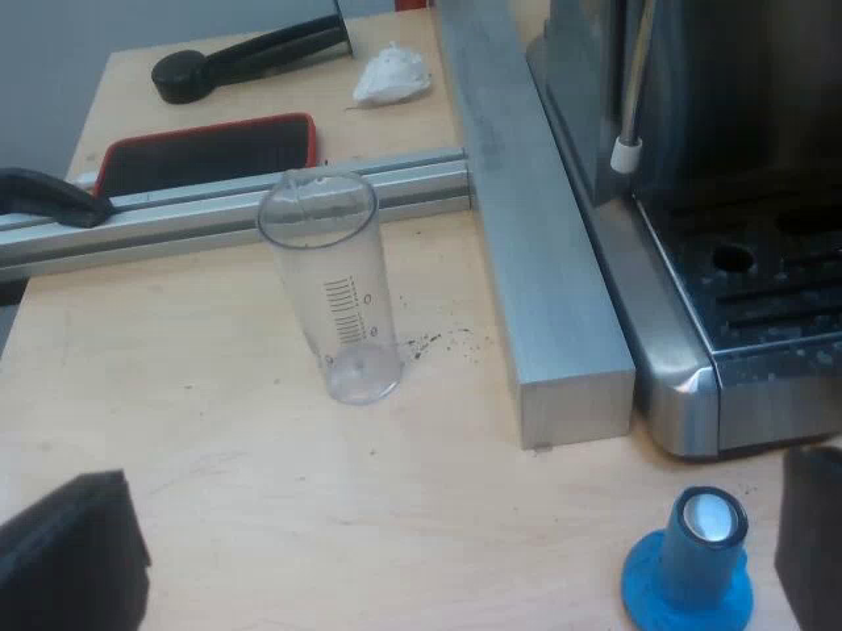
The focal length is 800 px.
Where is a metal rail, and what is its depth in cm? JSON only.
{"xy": [198, 210], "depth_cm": 48.2}
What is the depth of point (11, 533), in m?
0.096
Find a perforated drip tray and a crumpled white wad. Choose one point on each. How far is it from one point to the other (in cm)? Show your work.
Perforated drip tray: pixel (770, 283), depth ≈ 36.1 cm
Crumpled white wad: pixel (391, 75), depth ≈ 58.0 cm
Difference across the image ≈ 24.5 cm
Depth difference = 58.0 - 36.1 = 21.9 cm
Total distance = √(difference across the image² + depth difference²) = √(24.5² + 21.9²) = 32.9 cm
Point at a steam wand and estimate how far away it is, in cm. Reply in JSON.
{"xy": [632, 132], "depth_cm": 37.5}
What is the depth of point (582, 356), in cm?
35.0
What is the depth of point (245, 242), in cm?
50.1
